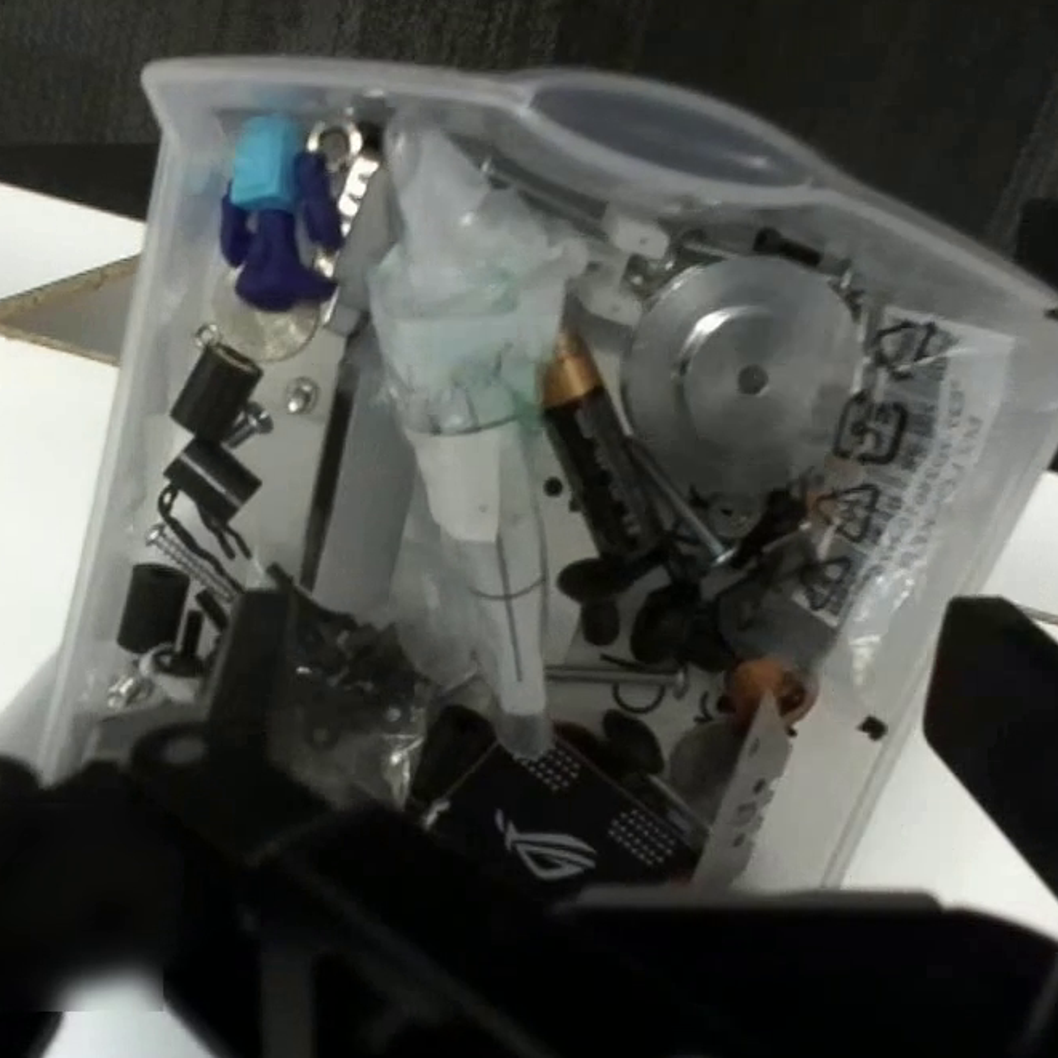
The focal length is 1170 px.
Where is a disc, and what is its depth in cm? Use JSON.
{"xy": [727, 332], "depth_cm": 21.7}
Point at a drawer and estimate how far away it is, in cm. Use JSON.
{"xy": [359, 84], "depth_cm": 18.5}
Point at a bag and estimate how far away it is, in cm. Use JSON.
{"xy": [479, 306], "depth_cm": 20.9}
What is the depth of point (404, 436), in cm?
22.1
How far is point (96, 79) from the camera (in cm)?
109.7
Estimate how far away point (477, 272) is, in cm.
20.8
